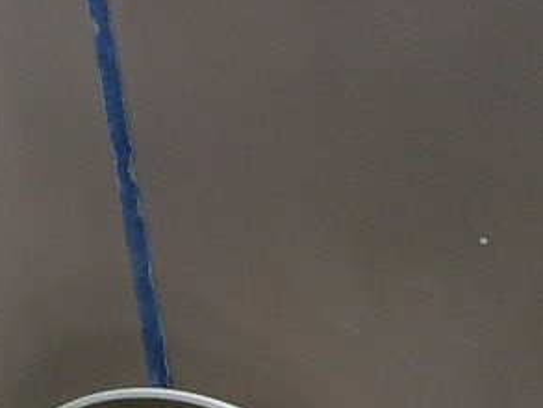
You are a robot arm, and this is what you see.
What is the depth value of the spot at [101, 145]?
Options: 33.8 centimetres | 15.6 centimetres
33.8 centimetres
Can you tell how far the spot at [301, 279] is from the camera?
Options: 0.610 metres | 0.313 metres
0.313 metres
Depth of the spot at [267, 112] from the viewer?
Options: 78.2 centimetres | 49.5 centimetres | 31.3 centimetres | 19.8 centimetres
31.3 centimetres
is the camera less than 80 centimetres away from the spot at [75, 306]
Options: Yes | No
Yes
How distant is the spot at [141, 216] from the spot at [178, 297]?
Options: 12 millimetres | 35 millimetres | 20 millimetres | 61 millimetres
35 millimetres
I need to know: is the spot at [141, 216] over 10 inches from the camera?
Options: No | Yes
Yes
